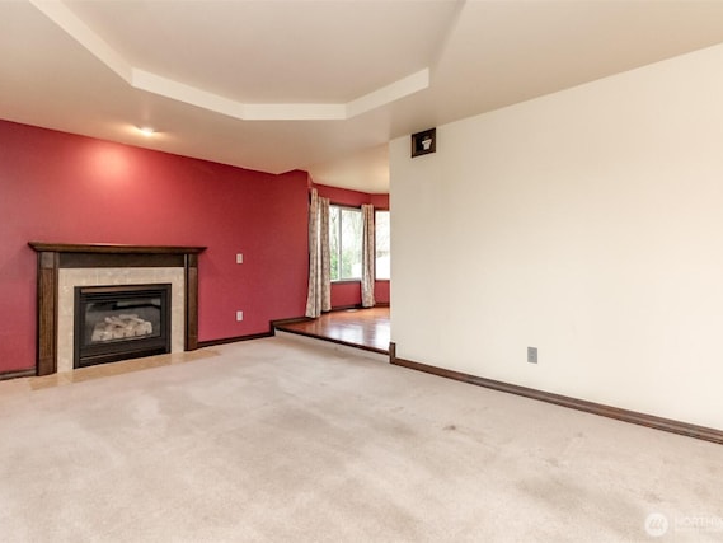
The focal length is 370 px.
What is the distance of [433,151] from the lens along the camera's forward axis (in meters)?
3.60

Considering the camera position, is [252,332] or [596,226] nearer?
[596,226]

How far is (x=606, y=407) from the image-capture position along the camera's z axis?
2.65 metres

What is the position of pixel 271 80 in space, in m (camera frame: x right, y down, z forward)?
(-0.72, -1.52, 2.97)

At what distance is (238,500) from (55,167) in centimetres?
378

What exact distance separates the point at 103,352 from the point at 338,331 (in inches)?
106

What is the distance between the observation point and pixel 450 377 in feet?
11.4

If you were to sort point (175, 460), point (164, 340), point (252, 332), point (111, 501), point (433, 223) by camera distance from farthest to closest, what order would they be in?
point (252, 332)
point (164, 340)
point (433, 223)
point (175, 460)
point (111, 501)

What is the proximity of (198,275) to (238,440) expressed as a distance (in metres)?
2.96

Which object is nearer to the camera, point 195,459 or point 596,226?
point 195,459

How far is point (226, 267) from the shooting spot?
499 centimetres

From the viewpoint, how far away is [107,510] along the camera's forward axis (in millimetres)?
1581

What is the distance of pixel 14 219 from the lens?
3.43 m

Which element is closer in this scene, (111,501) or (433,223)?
(111,501)

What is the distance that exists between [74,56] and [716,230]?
13.6 feet

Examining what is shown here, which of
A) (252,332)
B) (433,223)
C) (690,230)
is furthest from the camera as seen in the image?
(252,332)

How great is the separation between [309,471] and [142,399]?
174 centimetres

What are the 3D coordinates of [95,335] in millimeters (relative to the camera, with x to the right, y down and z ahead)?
(-2865, 687, 3968)

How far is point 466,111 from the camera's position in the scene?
3.24 m

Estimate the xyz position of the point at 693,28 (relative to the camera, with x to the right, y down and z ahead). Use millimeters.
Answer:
(1839, -1346, 2109)

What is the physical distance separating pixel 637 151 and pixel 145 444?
363cm

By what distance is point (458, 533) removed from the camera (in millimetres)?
1472

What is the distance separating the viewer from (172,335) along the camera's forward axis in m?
4.44
